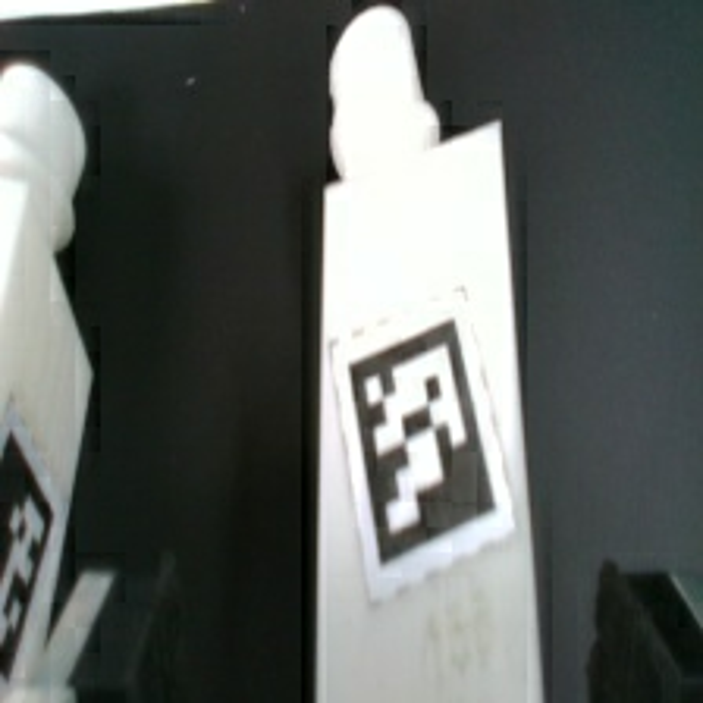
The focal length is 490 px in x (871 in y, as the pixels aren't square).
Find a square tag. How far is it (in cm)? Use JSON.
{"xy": [422, 447], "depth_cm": 8.2}
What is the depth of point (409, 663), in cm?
7.5
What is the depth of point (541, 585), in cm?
11.3
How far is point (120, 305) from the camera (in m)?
0.123
